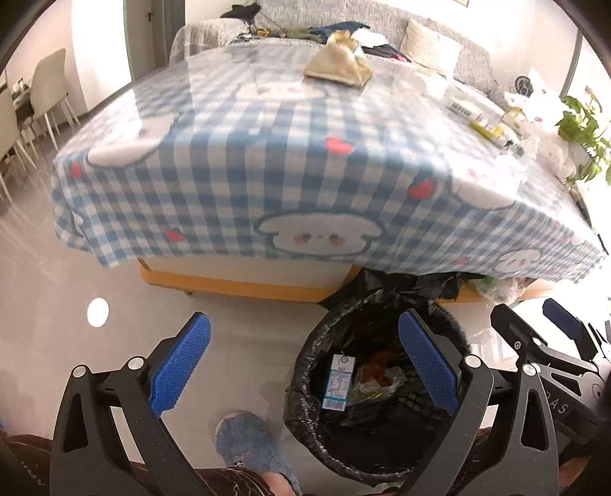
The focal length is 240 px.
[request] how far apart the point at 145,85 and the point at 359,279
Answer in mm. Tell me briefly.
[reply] About 516 millimetres.
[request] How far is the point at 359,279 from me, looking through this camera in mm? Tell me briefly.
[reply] Approximately 387 millimetres.
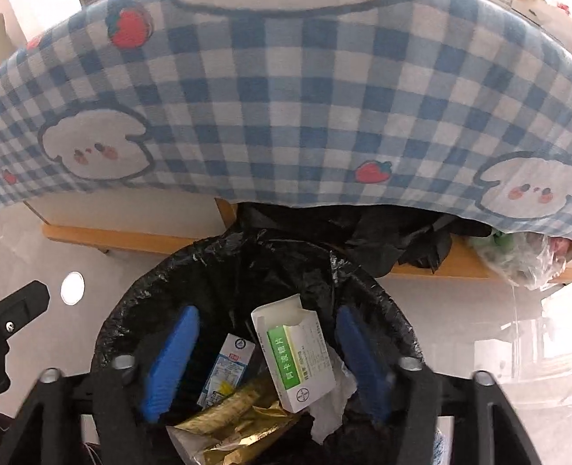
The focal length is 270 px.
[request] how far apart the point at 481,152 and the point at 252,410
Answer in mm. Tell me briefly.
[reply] About 299 millimetres.
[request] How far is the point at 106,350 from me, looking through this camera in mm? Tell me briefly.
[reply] Approximately 184 millimetres.
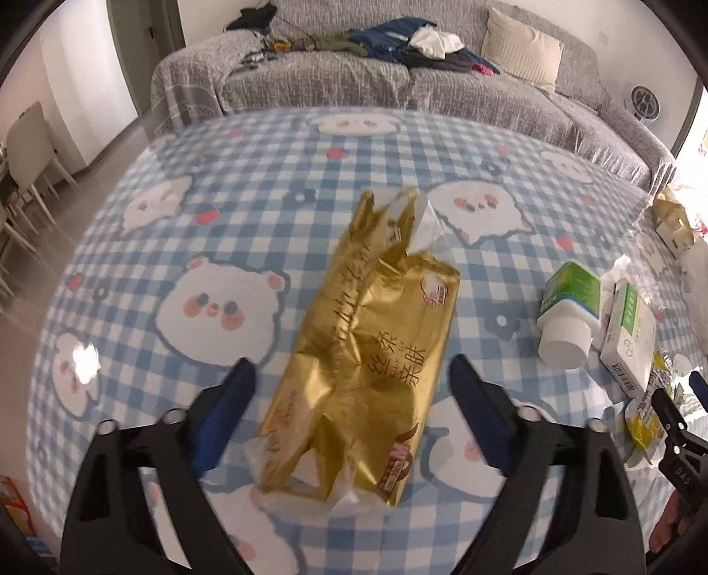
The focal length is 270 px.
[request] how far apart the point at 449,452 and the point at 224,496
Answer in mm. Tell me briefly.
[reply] About 133 millimetres.
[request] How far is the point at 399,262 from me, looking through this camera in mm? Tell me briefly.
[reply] Approximately 161 millimetres.
